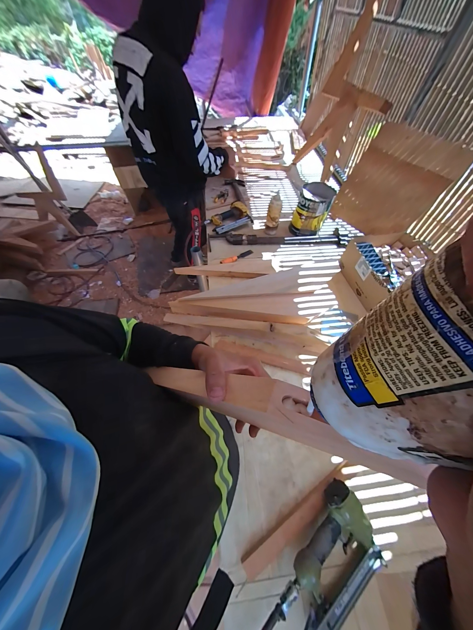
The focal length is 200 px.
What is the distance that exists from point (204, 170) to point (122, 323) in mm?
955

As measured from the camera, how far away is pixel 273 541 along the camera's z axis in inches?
17.63

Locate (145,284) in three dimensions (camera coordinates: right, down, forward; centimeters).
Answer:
(-81.4, -27.6, 180.7)

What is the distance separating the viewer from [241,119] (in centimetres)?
185.2

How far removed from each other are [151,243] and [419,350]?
229.5cm

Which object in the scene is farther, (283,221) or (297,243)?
(283,221)

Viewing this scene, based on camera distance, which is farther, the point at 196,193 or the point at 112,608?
the point at 196,193

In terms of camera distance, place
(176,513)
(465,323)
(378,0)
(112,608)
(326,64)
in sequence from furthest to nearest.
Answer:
(326,64) → (378,0) → (176,513) → (112,608) → (465,323)

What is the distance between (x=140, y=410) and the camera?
0.813 ft

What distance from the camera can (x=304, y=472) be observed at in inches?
20.49

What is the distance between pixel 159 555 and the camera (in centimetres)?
17.4

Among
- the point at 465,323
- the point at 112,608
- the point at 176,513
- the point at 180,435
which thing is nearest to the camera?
the point at 465,323

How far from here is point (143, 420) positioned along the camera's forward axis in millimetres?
241

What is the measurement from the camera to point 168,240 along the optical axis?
2.04 m

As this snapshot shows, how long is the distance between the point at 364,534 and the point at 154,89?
1516mm

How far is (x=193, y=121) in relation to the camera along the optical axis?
862mm

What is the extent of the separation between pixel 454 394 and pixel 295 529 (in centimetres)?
60.6

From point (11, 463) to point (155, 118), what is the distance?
46.82 inches

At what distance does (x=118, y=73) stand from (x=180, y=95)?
23.7 cm

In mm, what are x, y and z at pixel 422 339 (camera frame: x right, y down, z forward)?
(62, 8, 67)

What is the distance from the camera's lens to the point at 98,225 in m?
2.19

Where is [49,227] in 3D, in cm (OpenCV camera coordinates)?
(-169.3, -79.3, 183.1)

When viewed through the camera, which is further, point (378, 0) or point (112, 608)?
point (378, 0)
